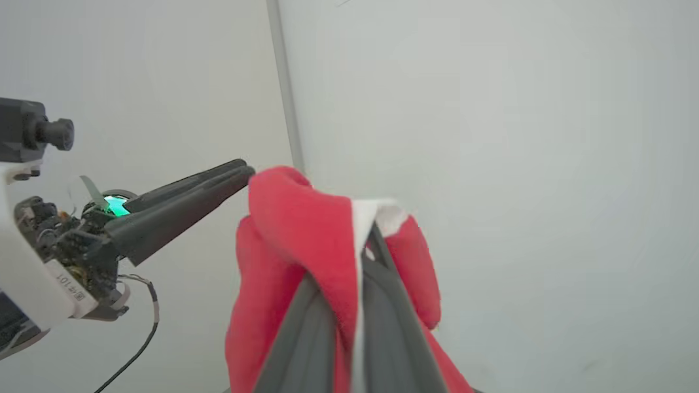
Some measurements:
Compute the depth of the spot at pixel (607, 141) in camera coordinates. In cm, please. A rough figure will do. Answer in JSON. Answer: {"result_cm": 43}
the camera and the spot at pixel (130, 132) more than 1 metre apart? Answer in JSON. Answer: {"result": false}
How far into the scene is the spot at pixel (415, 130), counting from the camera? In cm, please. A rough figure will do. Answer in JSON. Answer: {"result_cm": 60}
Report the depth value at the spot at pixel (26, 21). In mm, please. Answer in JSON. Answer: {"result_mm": 417}
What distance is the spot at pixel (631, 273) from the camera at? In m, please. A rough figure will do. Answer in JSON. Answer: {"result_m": 0.44}
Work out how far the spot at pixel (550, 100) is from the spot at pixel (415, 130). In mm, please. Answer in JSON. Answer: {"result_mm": 212}
